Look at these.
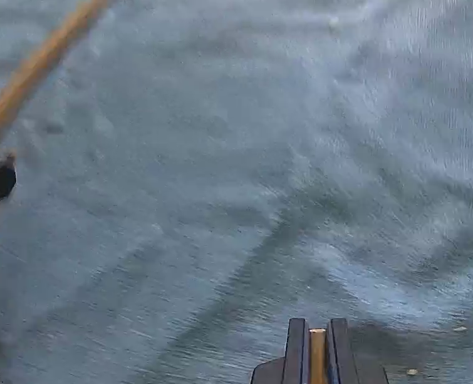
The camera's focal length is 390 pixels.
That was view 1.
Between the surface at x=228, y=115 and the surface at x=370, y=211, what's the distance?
~7.6 cm

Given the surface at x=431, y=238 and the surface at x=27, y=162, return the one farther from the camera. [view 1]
the surface at x=27, y=162

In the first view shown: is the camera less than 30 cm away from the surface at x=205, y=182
yes

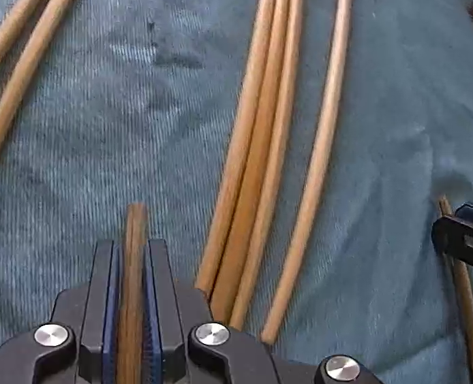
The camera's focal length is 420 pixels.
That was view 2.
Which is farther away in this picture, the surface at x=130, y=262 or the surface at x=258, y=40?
the surface at x=258, y=40

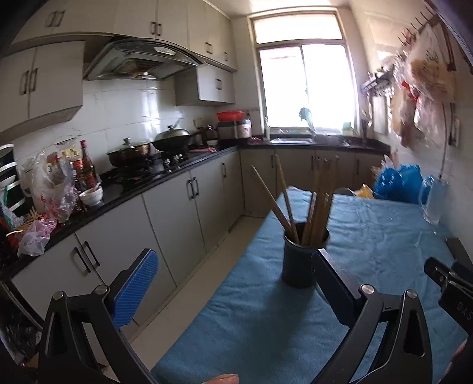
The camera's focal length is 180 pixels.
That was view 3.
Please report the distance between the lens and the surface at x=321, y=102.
~171.3 cm

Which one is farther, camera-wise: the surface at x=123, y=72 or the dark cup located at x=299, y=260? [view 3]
the surface at x=123, y=72

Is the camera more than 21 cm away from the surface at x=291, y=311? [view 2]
no

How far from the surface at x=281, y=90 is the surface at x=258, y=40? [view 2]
~2.6 cm

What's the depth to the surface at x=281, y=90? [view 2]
~17.6 cm

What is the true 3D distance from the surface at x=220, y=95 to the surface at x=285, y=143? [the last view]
~89.7 cm

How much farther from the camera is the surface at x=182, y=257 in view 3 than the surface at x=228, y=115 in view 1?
94.4 cm

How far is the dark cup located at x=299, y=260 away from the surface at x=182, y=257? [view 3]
~100.6 cm

